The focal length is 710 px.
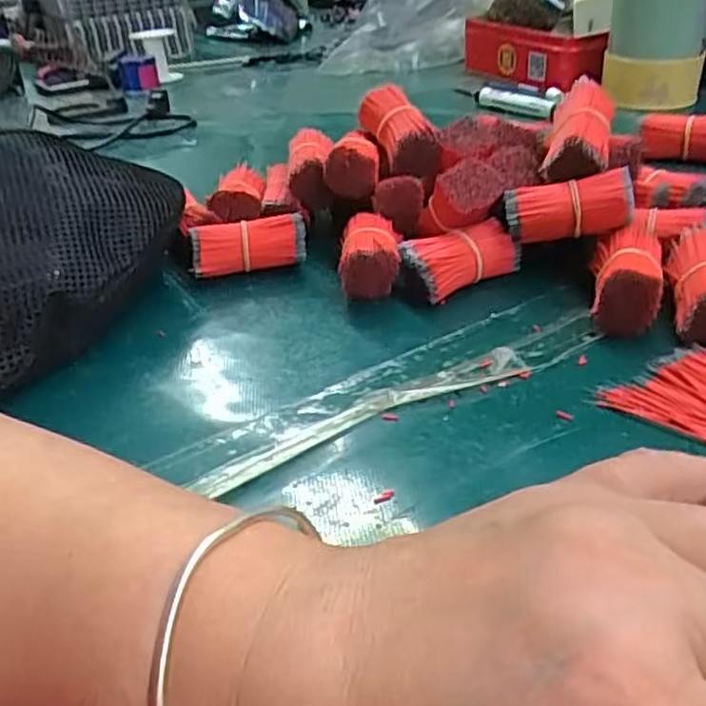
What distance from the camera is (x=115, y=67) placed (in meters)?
1.11

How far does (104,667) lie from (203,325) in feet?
0.90

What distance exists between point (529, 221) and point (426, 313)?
0.08 metres

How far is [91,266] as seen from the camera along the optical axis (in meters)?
0.40

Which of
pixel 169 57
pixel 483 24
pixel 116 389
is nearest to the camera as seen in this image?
pixel 116 389

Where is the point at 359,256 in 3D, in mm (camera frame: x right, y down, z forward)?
(4, -57, 419)

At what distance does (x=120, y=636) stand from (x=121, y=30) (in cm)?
136.3

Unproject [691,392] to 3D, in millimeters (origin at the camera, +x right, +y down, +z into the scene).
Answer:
(158, 18, 334)

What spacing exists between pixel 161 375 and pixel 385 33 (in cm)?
78.3

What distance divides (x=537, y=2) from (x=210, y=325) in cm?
70.3

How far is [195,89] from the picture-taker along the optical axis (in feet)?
3.77

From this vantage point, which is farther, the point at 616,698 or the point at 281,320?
the point at 281,320

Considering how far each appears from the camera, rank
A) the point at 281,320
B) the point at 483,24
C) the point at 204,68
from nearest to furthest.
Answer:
the point at 281,320, the point at 483,24, the point at 204,68

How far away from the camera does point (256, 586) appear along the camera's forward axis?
0.17 metres

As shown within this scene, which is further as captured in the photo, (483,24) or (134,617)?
(483,24)

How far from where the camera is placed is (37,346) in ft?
1.23

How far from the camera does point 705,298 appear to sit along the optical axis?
1.156 ft

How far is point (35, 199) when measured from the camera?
413 millimetres

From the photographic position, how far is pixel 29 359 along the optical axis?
37.2cm

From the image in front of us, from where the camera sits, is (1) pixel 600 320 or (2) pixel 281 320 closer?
(1) pixel 600 320

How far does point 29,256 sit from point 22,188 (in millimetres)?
58

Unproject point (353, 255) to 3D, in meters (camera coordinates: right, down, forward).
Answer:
(0.000, -0.058, 0.420)

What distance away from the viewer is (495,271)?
437 mm
